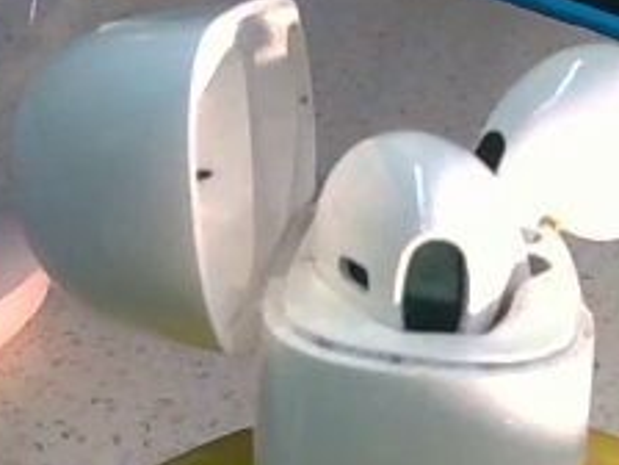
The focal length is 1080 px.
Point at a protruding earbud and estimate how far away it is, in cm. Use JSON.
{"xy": [415, 231], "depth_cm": 6.1}
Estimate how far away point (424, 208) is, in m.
0.062
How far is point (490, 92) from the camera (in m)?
0.564
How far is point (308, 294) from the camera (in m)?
0.063
